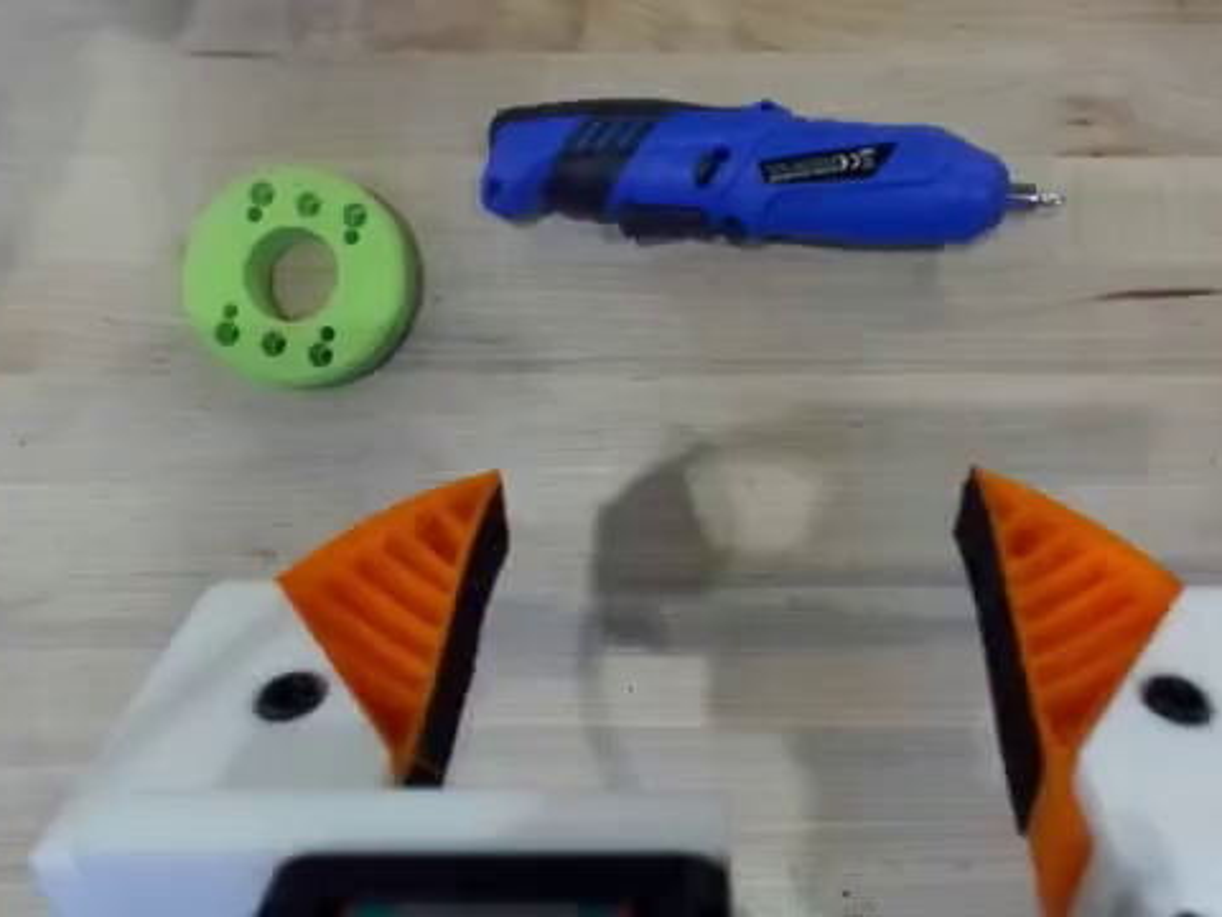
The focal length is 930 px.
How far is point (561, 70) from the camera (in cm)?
39.6
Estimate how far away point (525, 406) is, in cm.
39.0
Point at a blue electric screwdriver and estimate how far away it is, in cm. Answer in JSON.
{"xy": [681, 169], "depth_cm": 35.4}
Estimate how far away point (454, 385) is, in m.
0.391
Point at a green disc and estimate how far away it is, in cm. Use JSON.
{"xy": [283, 207], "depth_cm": 37.3}
